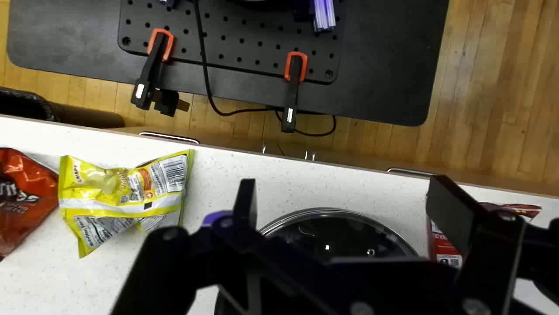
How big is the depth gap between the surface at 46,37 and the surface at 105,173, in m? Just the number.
0.077
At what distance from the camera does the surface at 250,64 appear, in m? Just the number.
0.446
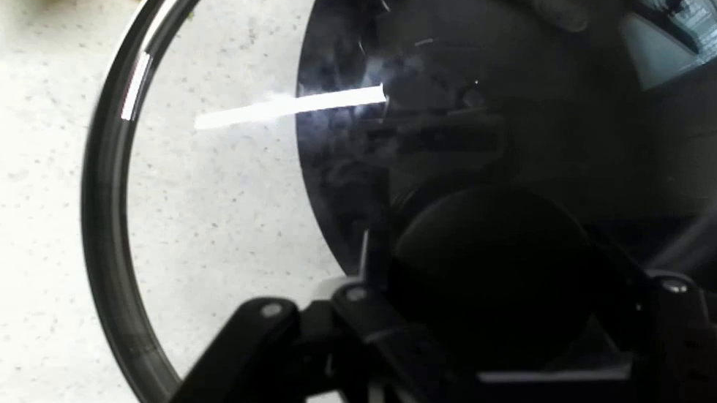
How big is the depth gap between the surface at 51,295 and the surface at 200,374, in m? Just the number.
0.243
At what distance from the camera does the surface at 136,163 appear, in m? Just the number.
0.317
